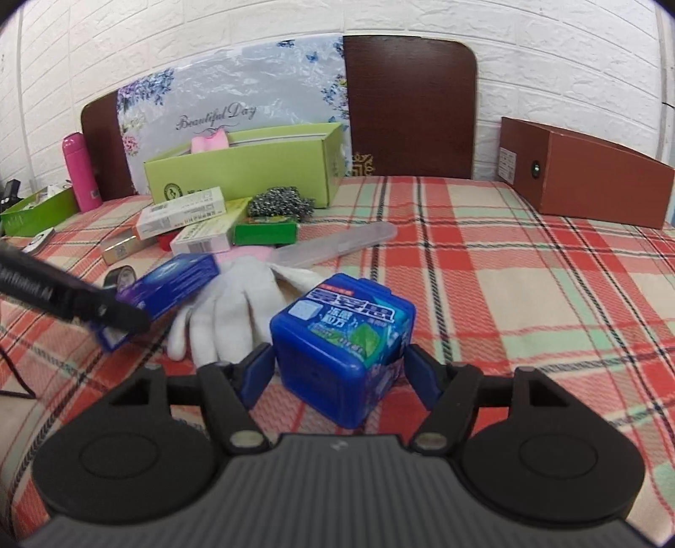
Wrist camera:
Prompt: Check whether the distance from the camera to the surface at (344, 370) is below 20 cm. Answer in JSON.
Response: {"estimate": true}

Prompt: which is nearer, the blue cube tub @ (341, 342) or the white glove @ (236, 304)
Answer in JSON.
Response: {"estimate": "blue cube tub"}

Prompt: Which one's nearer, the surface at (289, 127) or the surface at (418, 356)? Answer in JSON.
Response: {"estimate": "surface at (418, 356)"}

